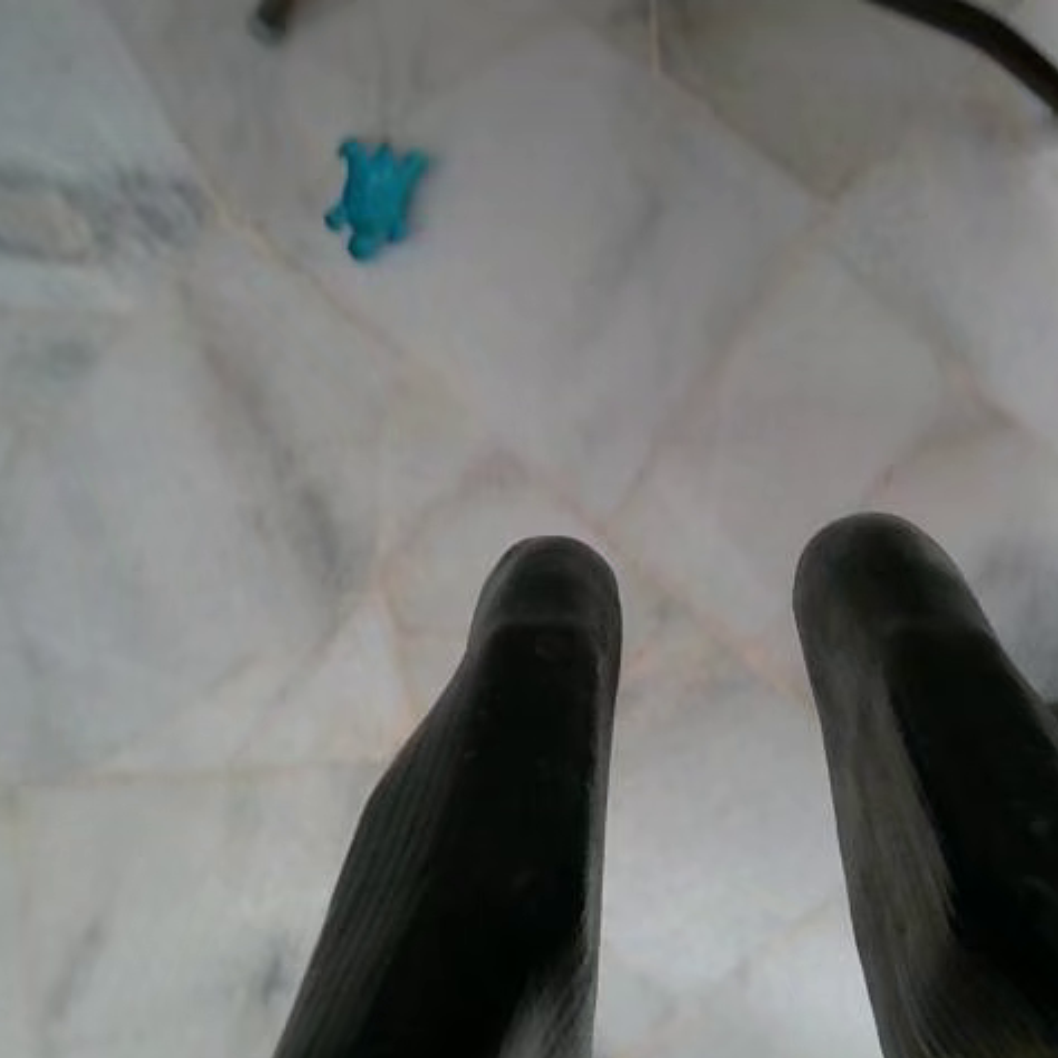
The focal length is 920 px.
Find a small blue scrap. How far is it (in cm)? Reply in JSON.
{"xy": [382, 177], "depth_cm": 68.1}
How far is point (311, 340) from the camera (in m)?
0.70
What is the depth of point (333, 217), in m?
0.69
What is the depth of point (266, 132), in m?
0.72
